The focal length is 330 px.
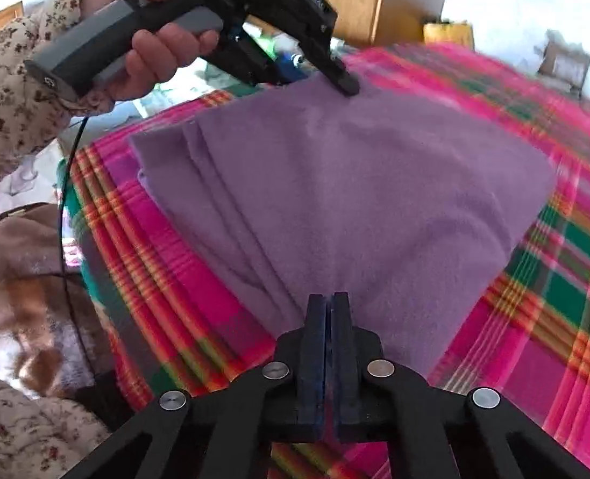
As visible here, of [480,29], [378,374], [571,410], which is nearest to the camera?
[378,374]

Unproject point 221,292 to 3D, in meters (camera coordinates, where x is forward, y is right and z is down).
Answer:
(0.158, -0.036, 0.026)

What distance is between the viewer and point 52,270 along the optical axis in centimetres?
41.3

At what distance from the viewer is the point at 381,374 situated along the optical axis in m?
0.07

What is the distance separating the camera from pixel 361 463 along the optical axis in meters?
0.11

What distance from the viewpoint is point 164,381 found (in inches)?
5.06

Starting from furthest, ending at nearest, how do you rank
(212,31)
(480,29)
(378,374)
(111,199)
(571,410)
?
(480,29), (111,199), (212,31), (571,410), (378,374)

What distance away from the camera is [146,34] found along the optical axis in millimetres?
134

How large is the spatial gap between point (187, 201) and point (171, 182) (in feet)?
0.06

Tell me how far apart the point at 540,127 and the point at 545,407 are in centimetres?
34.2

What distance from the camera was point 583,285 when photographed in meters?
0.16

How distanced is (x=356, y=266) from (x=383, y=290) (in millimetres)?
16

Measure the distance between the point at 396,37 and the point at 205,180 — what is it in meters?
1.21

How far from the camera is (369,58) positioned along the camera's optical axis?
1.278ft

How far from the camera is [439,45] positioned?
1.619 ft

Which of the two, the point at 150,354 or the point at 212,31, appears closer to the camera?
the point at 150,354

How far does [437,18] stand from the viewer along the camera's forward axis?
1.14 metres

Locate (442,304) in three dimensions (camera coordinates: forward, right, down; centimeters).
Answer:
(13.5, 6.4, 2.9)

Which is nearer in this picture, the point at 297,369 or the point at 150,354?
the point at 297,369

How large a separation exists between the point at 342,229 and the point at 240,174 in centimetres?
6.5

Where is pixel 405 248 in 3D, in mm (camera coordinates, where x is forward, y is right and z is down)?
(147, 50, 5)

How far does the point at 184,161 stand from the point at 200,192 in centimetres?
2.9

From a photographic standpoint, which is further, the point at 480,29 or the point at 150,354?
the point at 480,29
